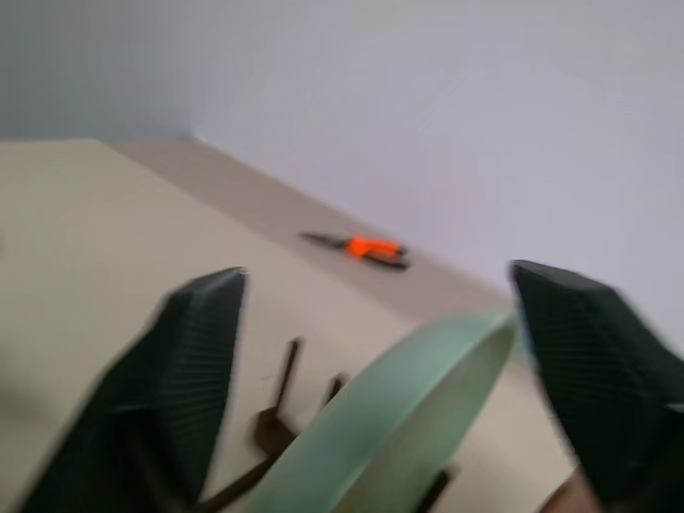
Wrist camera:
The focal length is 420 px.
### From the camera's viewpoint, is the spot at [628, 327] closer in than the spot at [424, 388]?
yes

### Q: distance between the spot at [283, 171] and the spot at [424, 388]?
Looks like 68.2 cm.

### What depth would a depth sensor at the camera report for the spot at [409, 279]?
Roughly 56.6 cm from the viewpoint.

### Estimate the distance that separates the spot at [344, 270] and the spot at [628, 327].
I'd say 48.0 cm.

